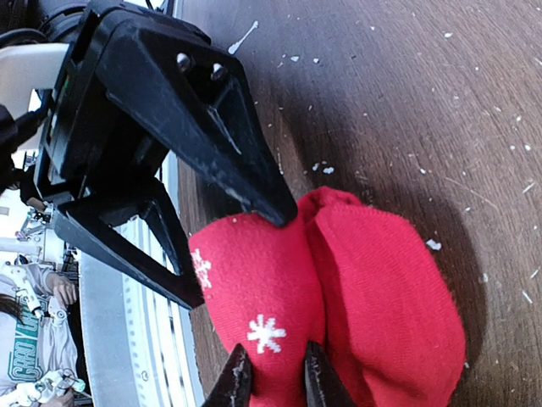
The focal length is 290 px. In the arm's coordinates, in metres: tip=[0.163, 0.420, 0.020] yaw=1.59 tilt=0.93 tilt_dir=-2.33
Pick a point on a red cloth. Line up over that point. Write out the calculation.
Red cloth: at (347, 280)
Where the gripper would land: (309, 344)
Gap right in the picture ≈ 0.026 m
Gap up in the picture ≈ 0.028 m
Picture right, in the arm's axes = (cos(yaw), sin(yaw)) = (cos(1.59), sin(1.59)) = (-0.019, 1.000)
Picture up, in the arm's axes = (-sin(yaw), cos(yaw)) = (-1.000, -0.019)
Move = gap right · picture right + gap up · picture up = 0.026 · (-0.019, 1.000) + 0.028 · (-1.000, -0.019) = (-0.028, 0.025) m
Target = tip + move = (0.163, 0.420) + (-0.028, 0.025) = (0.135, 0.445) m
Distance to move = √((-0.028)² + 0.025²) = 0.038 m
Lined up to begin with (within 0.02 m)? 0.038 ≥ 0.02, so no
